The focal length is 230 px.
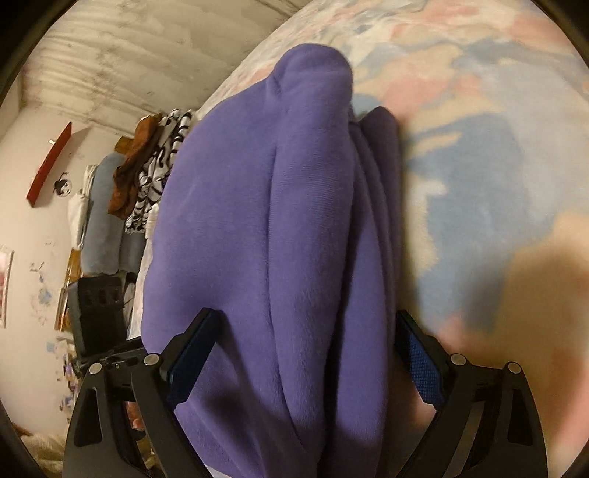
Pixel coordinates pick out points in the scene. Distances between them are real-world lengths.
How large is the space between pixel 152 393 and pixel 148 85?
1.844 meters

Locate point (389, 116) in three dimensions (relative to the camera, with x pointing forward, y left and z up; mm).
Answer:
(142, -66, 101)

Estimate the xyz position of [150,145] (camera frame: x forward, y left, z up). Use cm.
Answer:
(42.8, 37.6, 25.8)

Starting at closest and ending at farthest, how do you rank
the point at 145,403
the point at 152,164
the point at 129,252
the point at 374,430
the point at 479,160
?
1. the point at 145,403
2. the point at 374,430
3. the point at 479,160
4. the point at 152,164
5. the point at 129,252

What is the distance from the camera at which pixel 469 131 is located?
0.106 meters

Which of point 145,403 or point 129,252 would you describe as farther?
point 129,252

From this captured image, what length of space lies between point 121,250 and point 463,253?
134.8 cm

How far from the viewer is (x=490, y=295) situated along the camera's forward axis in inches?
3.27

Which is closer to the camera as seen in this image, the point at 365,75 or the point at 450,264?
the point at 450,264

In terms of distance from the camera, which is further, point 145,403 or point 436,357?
point 436,357

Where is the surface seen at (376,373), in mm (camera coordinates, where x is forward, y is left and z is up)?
(81, -31, -52)

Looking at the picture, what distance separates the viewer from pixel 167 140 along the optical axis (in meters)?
0.459

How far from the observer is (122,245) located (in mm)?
934

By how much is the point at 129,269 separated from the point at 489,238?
1.361 metres

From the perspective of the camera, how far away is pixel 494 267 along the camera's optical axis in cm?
8.5

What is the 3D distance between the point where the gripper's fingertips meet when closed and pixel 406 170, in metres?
0.116

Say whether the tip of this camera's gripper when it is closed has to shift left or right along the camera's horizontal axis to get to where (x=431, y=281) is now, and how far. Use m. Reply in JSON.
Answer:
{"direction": "right", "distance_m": 0.070}

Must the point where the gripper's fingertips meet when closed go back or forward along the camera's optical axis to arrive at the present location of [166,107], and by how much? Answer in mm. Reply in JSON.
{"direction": "forward", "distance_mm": 1093}

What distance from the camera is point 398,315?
10.7cm

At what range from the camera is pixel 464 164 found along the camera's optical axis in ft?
0.353

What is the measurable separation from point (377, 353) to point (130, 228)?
2.554 feet

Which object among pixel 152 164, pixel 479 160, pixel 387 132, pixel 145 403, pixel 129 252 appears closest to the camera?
pixel 145 403

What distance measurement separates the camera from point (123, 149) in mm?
1319

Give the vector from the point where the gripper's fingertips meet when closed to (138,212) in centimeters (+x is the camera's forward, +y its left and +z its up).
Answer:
(37.8, 45.7, 13.8)

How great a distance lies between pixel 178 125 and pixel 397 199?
23.57 inches

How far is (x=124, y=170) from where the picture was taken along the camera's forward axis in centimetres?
39.6

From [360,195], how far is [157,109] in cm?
187.6
